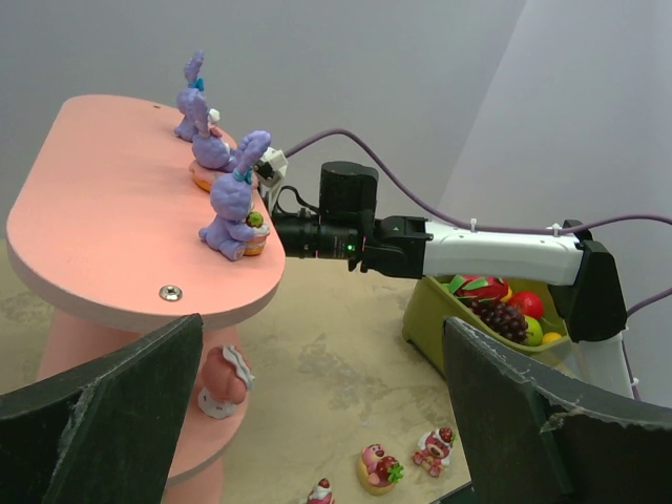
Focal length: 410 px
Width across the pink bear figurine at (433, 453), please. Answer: Measured across, the pink bear figurine at (433, 453) comes to 1.7 in.
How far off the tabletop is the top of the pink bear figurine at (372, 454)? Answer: The top of the pink bear figurine at (372, 454) is 1.5 in above the tabletop.
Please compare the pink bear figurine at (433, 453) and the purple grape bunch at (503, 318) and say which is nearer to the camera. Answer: Between the pink bear figurine at (433, 453) and the purple grape bunch at (503, 318), the lens is nearest to the pink bear figurine.
